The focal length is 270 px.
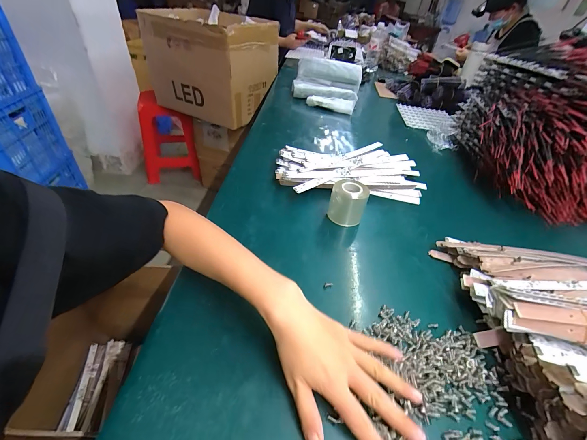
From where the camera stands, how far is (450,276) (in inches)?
16.95

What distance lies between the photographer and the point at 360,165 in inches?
24.68

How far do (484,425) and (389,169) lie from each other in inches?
19.33

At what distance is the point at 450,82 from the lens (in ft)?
3.654

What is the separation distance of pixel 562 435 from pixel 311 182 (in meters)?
0.458

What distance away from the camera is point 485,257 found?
1.337 feet

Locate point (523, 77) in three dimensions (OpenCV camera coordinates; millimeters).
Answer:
(567, -349, 666)

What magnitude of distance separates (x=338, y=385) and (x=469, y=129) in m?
0.845

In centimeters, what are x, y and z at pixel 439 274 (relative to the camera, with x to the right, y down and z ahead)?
(23.3, 8.6, 43.2)

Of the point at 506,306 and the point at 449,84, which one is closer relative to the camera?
the point at 506,306

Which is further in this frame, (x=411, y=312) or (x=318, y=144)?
(x=318, y=144)

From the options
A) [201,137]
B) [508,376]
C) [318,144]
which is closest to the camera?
[508,376]

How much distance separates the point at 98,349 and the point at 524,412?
106.3 cm

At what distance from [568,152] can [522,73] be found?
0.820 ft

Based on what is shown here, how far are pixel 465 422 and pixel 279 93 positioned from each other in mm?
1179

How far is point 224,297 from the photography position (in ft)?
1.121

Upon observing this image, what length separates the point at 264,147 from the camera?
0.705m

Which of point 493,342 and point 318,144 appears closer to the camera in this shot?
point 493,342

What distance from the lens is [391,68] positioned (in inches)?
65.83

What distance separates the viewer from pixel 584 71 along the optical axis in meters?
0.599

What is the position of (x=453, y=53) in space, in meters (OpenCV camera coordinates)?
(1.138, -1.184, 1.922)

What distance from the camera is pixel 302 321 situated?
0.279 m

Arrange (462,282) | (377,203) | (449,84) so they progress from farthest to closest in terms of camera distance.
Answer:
(449,84) → (377,203) → (462,282)
